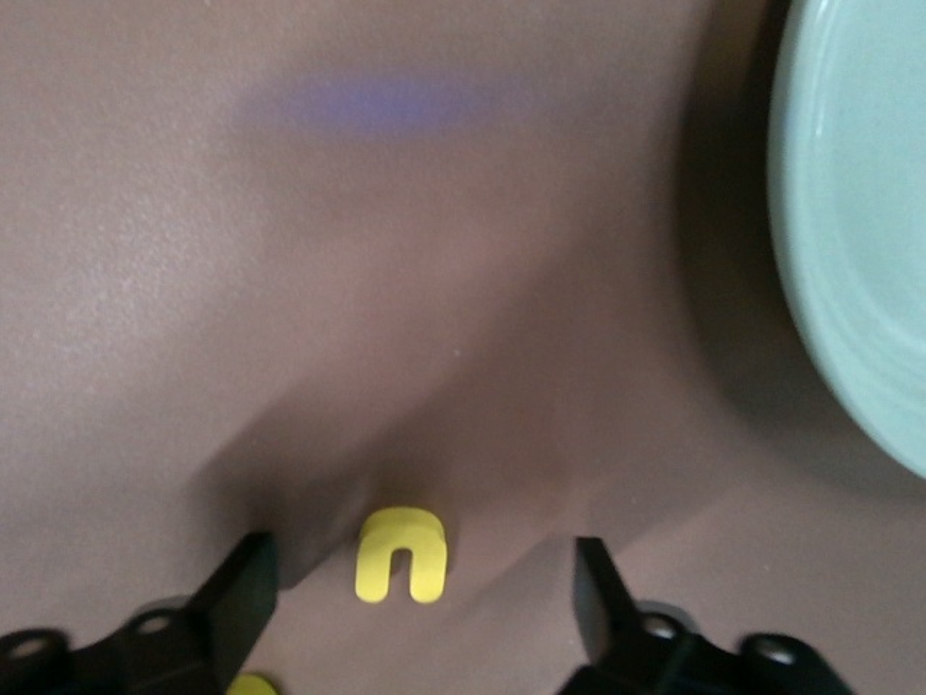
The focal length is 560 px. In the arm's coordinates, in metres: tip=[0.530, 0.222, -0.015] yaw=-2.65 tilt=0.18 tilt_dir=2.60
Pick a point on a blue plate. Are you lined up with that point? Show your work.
Blue plate: pixel (847, 138)
Spot straight below the gripper: (429, 553)
Error right in the picture ≈ 0.098 m
Error up in the picture ≈ 0.113 m
Picture right, in the arm's axes = (cos(yaw), sin(yaw)) = (cos(-2.65), sin(-2.65)) = (-0.882, -0.472)
Picture up, in the arm's axes = (-sin(yaw), cos(yaw)) = (0.472, -0.882)
Move = error right × picture right + error up × picture up = 0.098 × (-0.882, -0.472) + 0.113 × (0.472, -0.882) = (-0.033, -0.146) m
New position = tip + move = (0.530, 0.222) + (-0.033, -0.146) = (0.497, 0.076) m
Distance to move = √((-0.033)² + (-0.146)²) = 0.150 m
Lined up (within 0.02 m)? 0.150 ≥ 0.02, so no
